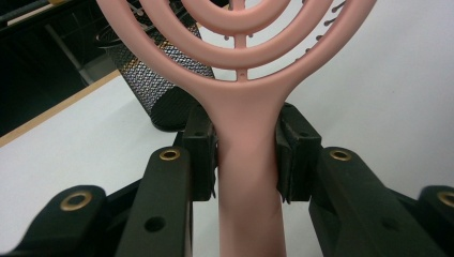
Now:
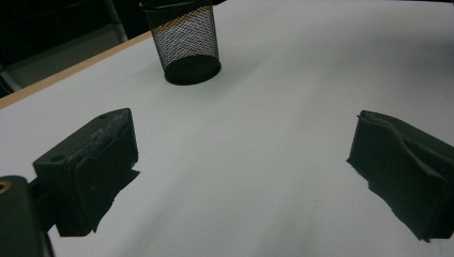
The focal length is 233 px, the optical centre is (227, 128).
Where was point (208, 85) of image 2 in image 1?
hidden
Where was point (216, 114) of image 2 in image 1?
hidden
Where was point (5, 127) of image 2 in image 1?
out of view
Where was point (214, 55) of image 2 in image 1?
hidden
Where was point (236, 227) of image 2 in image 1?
out of view
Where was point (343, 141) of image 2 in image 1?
out of view
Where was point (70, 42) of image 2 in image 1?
hidden
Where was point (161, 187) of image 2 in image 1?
out of view
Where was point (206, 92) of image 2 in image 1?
hidden
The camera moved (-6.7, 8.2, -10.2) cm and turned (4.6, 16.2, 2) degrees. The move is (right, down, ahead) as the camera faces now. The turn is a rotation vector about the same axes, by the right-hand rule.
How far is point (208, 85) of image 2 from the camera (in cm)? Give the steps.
Match in image 1: hidden, so can't triangulate
Estimated depth ≈ 30.9 cm
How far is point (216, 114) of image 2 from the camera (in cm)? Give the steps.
Match in image 1: hidden, so can't triangulate
Estimated depth ≈ 25.7 cm
